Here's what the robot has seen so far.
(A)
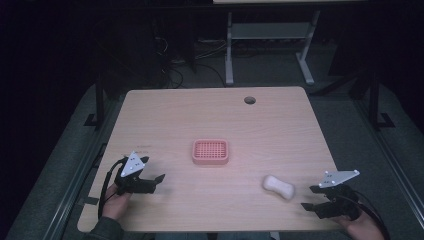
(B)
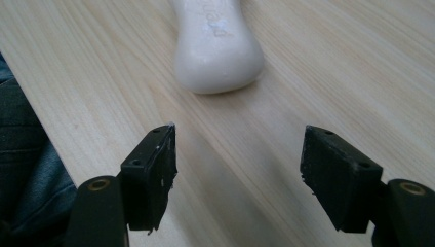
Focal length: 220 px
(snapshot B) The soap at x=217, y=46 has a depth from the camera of twelve centimetres.
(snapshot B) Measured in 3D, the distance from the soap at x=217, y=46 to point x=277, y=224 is ten centimetres.
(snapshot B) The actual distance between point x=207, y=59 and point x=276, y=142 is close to six centimetres.
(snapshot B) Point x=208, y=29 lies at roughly twelve centimetres from the camera.
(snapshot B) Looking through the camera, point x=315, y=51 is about fifteen centimetres away.
